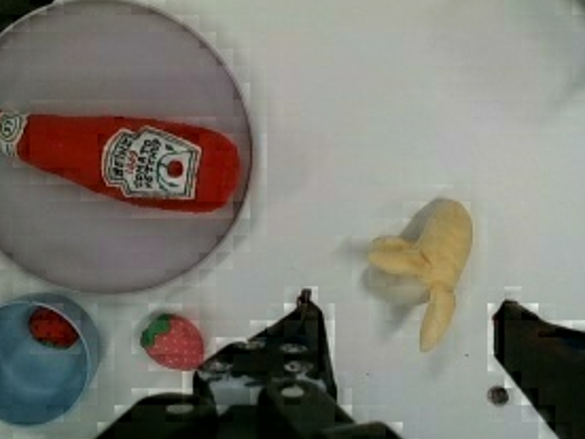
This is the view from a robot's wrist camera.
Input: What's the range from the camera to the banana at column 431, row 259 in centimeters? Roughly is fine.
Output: 56 centimetres.
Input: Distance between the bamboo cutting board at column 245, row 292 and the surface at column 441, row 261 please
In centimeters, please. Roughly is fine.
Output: This image doesn't seem to have a bamboo cutting board in it.
